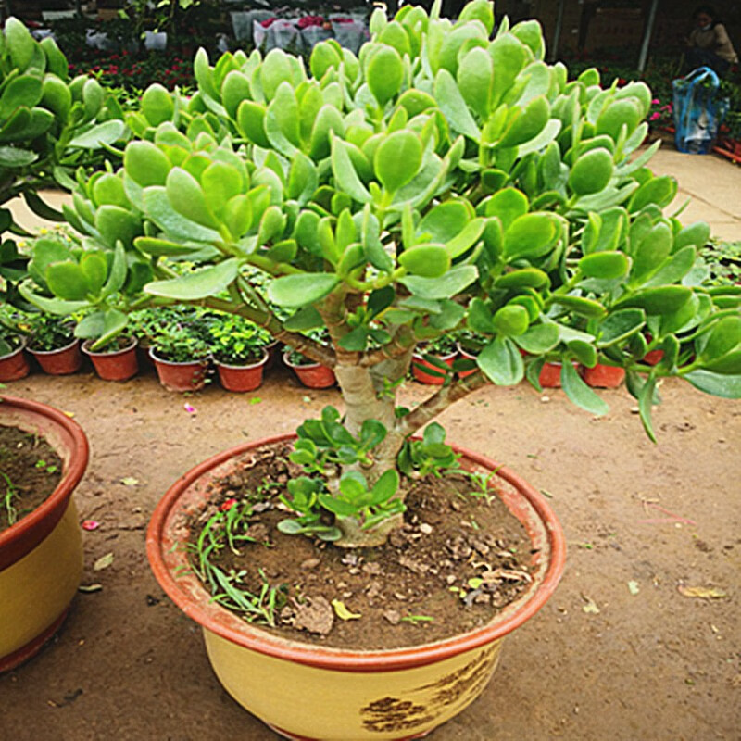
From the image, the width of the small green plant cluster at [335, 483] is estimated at 0.13 meters.
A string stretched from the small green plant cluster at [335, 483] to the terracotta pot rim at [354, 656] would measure 0.25 meters.
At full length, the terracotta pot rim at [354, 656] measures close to 0.44 meters.
